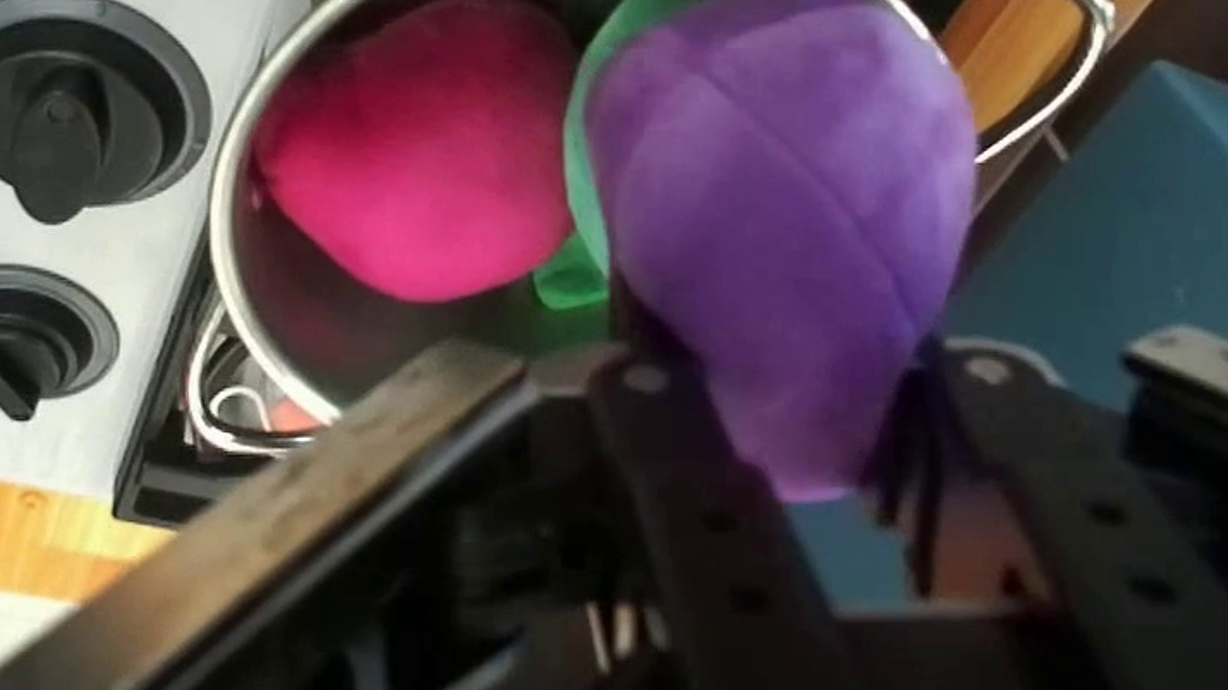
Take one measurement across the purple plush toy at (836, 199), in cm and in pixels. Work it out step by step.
Actual size ≈ 4.2 cm
Edges: (661, 323), (969, 106)
Size in the image = √((969 − 661)² + (323 − 106)²) = 377 px
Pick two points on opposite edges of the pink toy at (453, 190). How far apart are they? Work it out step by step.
Actual size ≈ 5.8 cm
Edges: (367, 31), (504, 285)
Size in the image = √((504 − 367)² + (285 − 31)²) = 289 px
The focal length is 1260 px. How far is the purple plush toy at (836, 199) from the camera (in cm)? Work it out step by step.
Distance = focal length × actual size ÷ size in the image = 1260 × 4.2 ÷ 377 = 14.0 cm
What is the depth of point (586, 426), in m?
0.12
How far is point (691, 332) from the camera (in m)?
0.14
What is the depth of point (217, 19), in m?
0.28
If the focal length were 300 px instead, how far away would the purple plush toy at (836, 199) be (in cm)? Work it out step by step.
Distance = focal length × actual size ÷ size in the image = 300 × 4.2 ÷ 377 = 3.3 cm
